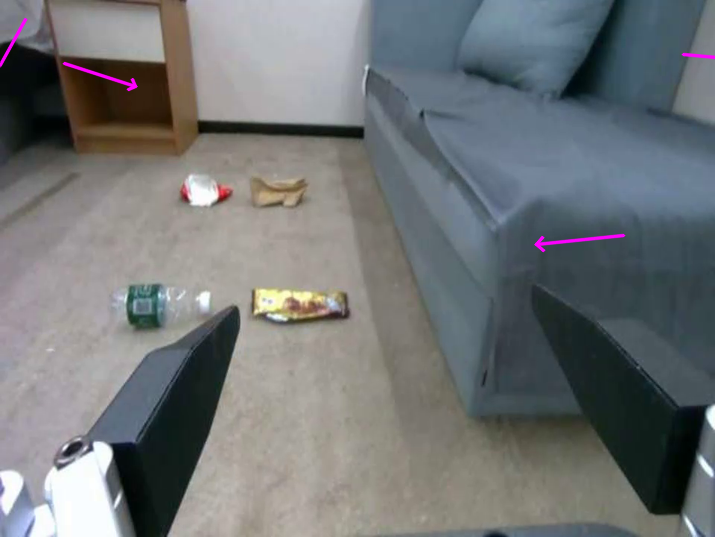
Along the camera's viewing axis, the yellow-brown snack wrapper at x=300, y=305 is thirty-one inches out.
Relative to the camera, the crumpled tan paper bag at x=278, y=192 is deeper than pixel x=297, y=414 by twenty-four inches.
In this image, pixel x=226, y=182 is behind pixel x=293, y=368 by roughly twenty-seven inches.
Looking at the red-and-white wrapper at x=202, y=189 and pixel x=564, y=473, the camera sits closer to pixel x=564, y=473.
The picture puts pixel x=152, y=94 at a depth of sixty-six inches.
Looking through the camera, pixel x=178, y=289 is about thirty-two inches away.
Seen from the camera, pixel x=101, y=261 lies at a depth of thirty-five inches.
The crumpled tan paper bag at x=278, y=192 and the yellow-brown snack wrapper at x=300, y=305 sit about twenty inches from each other.
